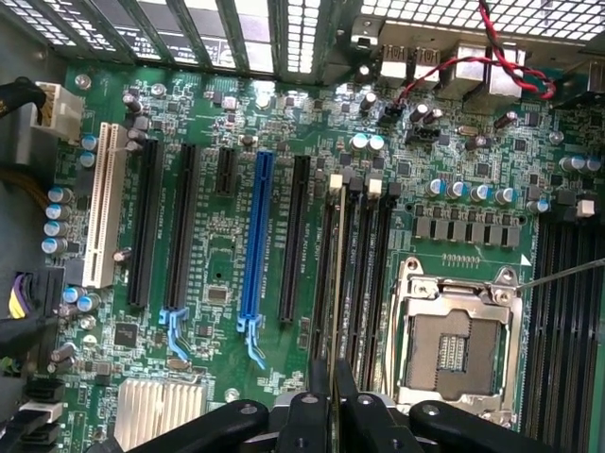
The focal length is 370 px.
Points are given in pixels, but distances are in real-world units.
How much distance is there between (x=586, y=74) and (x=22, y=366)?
32.1cm

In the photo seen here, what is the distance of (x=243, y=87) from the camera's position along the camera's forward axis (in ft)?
0.691

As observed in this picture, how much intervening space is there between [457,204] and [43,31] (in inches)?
9.21

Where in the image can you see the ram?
(337, 274)

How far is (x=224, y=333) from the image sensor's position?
0.681ft

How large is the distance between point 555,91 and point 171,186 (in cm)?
22.7

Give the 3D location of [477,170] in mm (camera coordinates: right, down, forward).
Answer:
(102, -35, 214)

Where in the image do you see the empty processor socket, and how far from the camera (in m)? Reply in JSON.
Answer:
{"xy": [454, 350], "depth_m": 0.212}

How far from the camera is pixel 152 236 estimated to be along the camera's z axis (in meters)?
0.204

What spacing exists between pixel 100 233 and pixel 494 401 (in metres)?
0.234

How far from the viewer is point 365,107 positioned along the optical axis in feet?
0.683

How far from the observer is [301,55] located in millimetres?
180

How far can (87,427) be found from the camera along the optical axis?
20.4cm

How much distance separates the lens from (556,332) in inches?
8.25

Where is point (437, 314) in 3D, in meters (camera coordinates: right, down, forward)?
(0.076, 0.047, 0.209)

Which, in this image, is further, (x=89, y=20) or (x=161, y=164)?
(x=161, y=164)

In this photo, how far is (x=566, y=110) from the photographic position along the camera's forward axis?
0.217 meters
